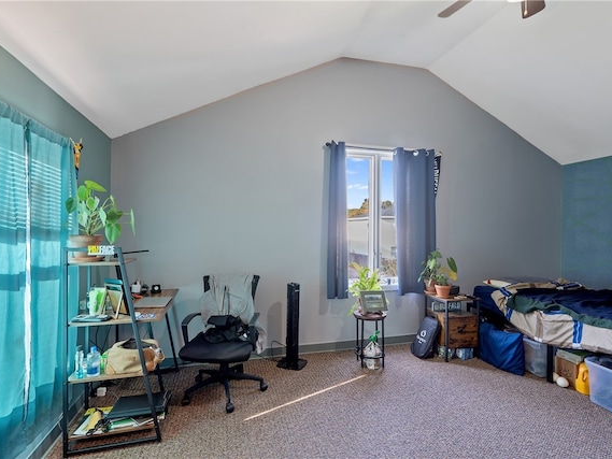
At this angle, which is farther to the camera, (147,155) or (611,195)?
(611,195)

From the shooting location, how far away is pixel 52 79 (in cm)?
206

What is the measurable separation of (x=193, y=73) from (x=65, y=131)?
38.6 inches

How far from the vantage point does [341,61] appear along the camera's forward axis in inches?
148

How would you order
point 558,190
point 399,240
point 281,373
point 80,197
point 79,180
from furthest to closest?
1. point 558,190
2. point 399,240
3. point 281,373
4. point 79,180
5. point 80,197

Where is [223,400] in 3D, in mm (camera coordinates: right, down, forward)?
(-659, 1365, 2719)

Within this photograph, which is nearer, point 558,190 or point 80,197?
point 80,197

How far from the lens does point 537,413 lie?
2.53m

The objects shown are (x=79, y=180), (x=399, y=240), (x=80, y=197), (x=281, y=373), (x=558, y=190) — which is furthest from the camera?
(x=558, y=190)

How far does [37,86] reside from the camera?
201 centimetres

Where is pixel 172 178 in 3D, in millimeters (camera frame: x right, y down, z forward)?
(-1299, -492, 3330)

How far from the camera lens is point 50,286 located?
2090 millimetres

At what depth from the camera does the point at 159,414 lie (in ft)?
7.96

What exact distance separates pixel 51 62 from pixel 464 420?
349 centimetres

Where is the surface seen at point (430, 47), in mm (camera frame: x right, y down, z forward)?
(1303, -1895, 3520)

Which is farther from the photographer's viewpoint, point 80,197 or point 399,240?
point 399,240

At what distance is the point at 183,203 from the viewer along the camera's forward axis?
336cm

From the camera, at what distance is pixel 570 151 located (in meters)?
4.32

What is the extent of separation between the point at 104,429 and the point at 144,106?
2386 millimetres

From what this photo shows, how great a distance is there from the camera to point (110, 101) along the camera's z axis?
2539 millimetres

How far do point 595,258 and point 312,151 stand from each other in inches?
151

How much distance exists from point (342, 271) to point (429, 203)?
1.32 m

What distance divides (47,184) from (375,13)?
2.74 metres
